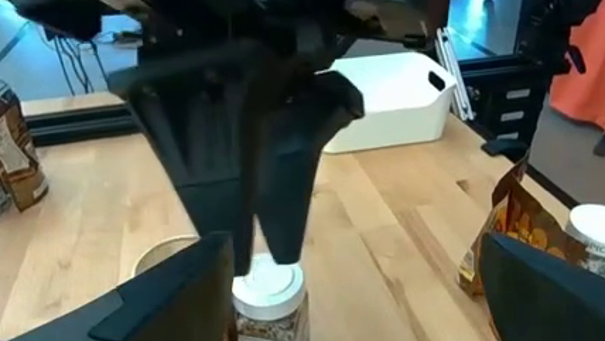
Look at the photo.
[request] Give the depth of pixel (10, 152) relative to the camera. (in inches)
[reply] about 19.7 inches
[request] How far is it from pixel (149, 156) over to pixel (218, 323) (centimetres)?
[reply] about 55.3 centimetres
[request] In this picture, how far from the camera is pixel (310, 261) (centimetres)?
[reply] about 43.4 centimetres
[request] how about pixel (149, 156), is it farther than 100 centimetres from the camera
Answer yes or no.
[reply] no
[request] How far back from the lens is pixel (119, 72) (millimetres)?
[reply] about 151 millimetres
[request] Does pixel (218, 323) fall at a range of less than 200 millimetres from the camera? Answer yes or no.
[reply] yes
